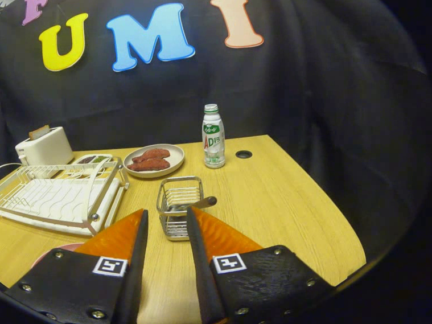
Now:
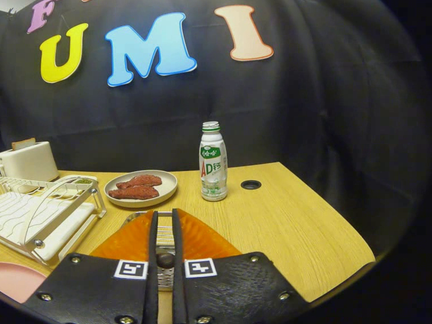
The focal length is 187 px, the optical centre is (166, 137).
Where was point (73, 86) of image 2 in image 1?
[78, 73]
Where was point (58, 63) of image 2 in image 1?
[61, 52]
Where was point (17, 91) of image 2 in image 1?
[20, 81]
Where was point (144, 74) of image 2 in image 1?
[147, 60]
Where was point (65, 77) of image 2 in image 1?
[69, 65]
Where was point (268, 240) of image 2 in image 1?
[259, 199]
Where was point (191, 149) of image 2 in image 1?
[193, 124]
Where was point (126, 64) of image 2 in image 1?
[129, 51]
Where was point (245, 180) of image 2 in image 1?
[238, 150]
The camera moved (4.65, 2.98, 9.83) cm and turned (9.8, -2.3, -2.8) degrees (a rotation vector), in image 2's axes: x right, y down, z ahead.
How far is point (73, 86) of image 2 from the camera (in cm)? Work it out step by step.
In image 1: (78, 73)
Lens distortion: too large to triangulate
Estimated depth ≈ 71.1 cm
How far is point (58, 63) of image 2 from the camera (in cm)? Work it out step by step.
In image 1: (61, 52)
Lens distortion: too large to triangulate
Estimated depth ≈ 71.5 cm
